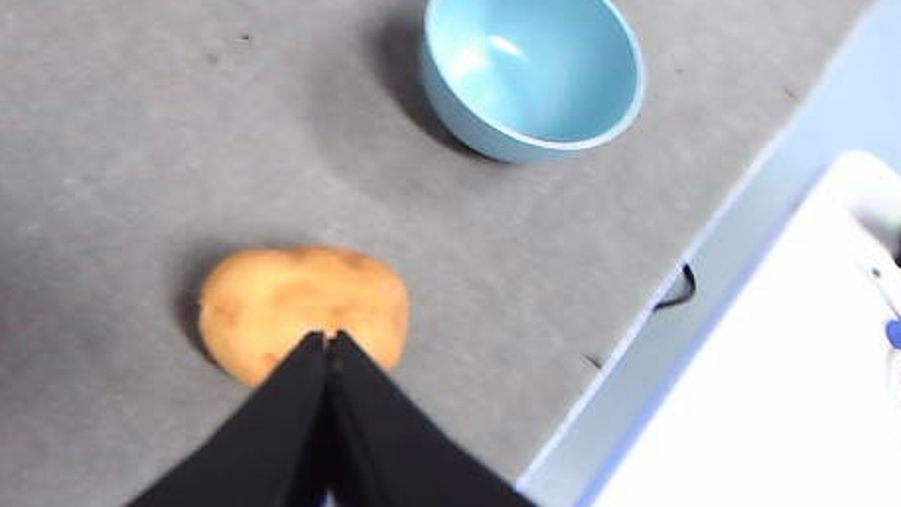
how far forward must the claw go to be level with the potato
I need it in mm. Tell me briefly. Around 227 mm forward.
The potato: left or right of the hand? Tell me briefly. Going by the photo, left.
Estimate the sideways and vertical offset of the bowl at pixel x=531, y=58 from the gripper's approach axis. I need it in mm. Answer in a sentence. It's 118 mm to the right and 44 mm down.
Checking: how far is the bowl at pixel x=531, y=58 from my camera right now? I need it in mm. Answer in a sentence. I'd say 520 mm.
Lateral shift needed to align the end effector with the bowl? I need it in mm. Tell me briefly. Should be 118 mm to the right.
